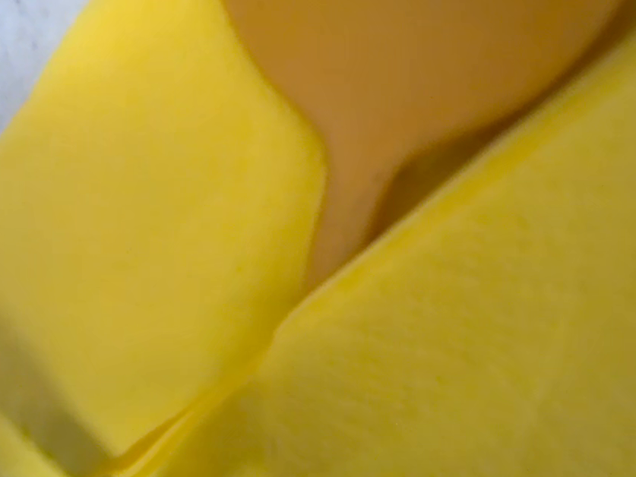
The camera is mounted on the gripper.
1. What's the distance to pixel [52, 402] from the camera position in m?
0.095
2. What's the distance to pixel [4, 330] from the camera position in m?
0.094
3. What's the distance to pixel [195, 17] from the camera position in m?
0.066
